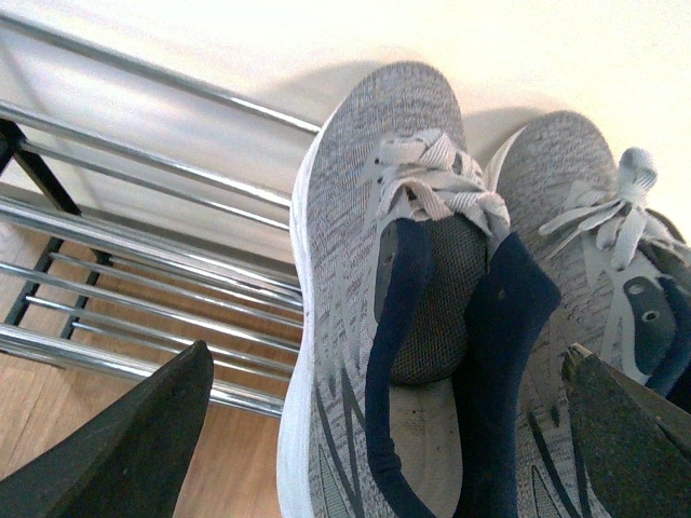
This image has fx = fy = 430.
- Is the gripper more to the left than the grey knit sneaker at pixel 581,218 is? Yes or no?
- yes
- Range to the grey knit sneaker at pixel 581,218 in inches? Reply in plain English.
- 8.0 inches or so.
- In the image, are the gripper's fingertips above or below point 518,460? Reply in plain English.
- In the image, the gripper's fingertips are above point 518,460.
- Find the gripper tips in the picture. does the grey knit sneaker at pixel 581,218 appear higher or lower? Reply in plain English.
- In the picture, the grey knit sneaker at pixel 581,218 appears higher than the gripper tips.
